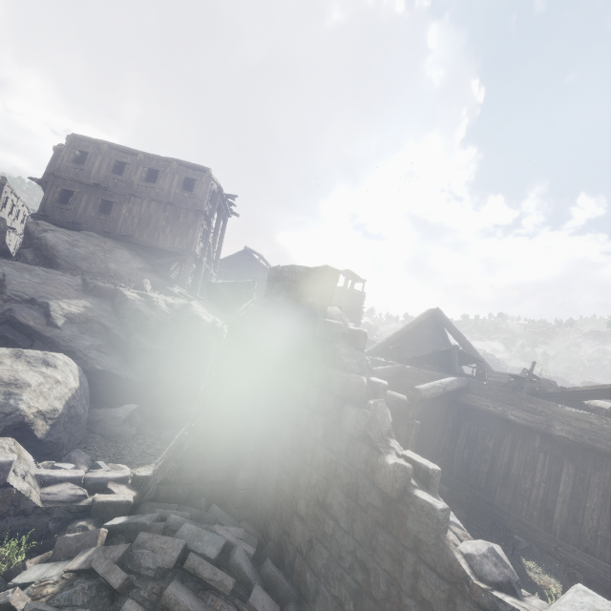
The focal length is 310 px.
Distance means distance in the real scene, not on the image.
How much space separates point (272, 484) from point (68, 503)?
3.33 meters

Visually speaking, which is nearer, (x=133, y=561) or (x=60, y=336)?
(x=133, y=561)

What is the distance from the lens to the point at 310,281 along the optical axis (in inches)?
272

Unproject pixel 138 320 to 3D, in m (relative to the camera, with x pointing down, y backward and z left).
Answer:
(0.58, -12.04, 6.57)

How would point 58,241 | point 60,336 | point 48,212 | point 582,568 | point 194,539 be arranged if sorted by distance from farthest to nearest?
point 48,212 > point 58,241 > point 60,336 > point 582,568 > point 194,539

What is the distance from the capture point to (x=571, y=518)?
22.3 ft

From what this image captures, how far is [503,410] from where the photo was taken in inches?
326

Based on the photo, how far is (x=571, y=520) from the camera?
22.3 ft

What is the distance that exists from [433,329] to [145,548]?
607 inches

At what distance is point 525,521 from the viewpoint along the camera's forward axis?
7332 millimetres

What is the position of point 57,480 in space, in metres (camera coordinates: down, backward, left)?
(2.97, -5.18, 4.20)

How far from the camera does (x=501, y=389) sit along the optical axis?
28.1 feet

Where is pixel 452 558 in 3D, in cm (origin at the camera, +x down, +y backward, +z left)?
(256, -309, -149)

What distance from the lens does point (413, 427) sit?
26.1ft

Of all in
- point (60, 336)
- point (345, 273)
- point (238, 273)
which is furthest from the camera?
point (345, 273)

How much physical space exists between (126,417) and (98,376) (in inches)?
84.1

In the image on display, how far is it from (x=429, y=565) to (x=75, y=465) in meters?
7.55

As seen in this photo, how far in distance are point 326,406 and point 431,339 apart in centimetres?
1300

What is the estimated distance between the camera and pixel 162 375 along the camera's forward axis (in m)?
11.7

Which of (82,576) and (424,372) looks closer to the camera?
(82,576)

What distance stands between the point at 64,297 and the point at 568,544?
16.9m

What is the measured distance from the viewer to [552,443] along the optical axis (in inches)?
293

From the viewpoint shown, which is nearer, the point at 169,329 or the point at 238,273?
the point at 169,329
